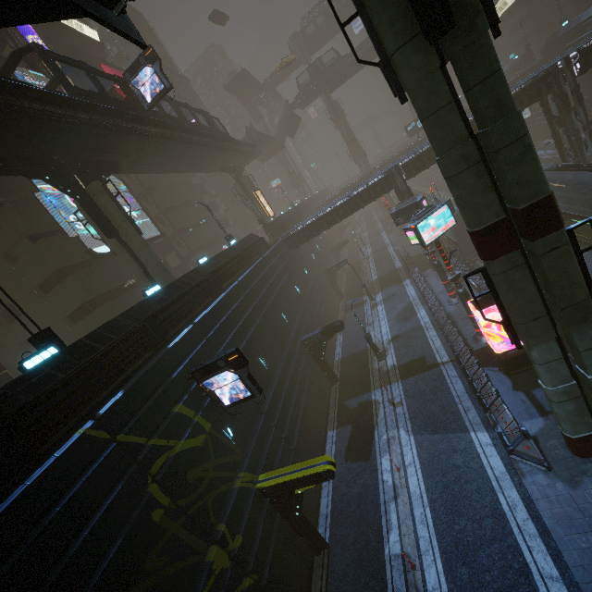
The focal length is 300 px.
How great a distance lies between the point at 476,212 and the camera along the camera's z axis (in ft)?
28.7

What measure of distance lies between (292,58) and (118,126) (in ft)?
148

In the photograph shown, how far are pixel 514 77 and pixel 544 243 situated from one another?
183 feet

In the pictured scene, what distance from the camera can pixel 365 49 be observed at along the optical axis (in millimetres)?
51281

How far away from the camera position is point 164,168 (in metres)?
27.2

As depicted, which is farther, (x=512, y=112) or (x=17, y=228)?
(x=17, y=228)

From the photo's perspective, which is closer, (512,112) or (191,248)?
(512,112)

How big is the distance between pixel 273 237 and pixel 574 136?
29.1m

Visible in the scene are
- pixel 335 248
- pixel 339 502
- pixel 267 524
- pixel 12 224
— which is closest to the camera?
pixel 267 524

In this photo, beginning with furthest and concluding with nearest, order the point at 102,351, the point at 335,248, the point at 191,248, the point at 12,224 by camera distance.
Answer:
the point at 335,248
the point at 191,248
the point at 12,224
the point at 102,351

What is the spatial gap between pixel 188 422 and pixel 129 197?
89.0 ft

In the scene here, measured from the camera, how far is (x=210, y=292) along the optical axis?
17.7 meters

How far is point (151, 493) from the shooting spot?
9.10 metres

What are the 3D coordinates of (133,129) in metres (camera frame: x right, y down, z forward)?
(-10.46, -10.70, 19.08)

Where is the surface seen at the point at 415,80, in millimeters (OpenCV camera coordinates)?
(3157, -5692, 7801)

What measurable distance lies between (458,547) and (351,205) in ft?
83.9

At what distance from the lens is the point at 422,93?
7930 millimetres

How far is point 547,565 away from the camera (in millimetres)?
9578

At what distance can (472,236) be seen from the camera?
30.3 ft

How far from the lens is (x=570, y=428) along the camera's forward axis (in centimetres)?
1094

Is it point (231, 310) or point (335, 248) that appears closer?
point (231, 310)

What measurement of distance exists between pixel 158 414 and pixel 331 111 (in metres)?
66.4

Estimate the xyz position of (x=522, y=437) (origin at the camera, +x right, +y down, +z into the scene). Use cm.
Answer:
(953, 594, 1247)
